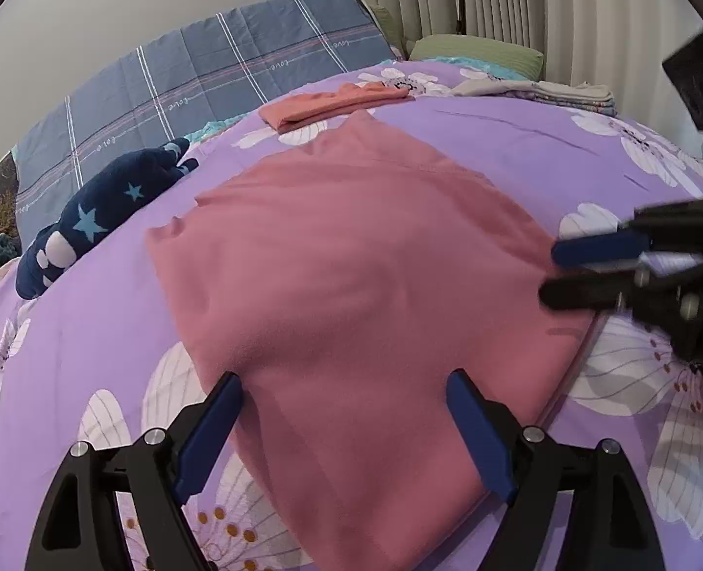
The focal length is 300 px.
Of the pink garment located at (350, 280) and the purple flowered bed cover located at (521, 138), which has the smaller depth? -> The pink garment.
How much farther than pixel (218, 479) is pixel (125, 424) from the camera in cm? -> 2.1 cm.
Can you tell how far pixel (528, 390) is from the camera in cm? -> 10.0 cm.
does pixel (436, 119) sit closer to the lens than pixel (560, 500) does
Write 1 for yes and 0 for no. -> 0
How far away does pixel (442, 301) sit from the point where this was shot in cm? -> 13.0 cm.
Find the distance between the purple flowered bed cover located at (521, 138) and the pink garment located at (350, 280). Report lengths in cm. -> 23.8 cm.
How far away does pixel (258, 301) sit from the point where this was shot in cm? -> 13.2 cm.
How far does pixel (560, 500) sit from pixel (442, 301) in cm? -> 10.5 cm.
